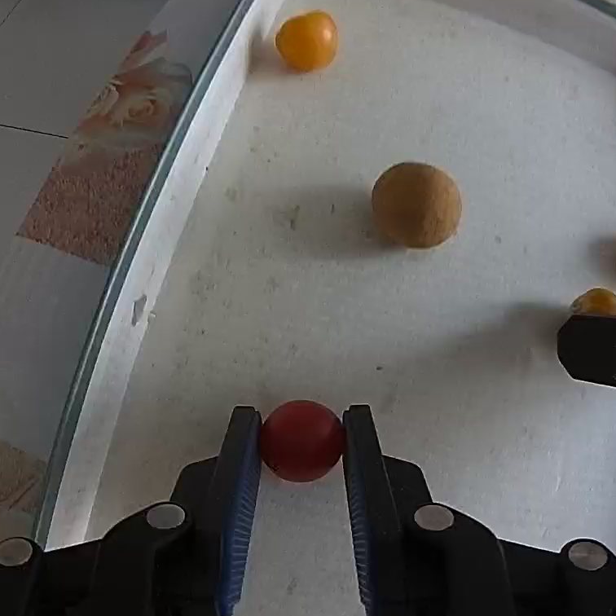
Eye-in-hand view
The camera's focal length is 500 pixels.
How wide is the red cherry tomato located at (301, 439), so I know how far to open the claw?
2.0 centimeters
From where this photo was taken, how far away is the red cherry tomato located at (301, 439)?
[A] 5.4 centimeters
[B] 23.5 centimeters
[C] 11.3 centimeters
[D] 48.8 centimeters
C
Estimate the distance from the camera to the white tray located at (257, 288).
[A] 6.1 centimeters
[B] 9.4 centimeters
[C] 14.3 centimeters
C
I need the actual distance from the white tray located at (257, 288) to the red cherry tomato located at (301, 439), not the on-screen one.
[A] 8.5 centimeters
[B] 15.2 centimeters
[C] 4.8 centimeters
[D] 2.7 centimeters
C
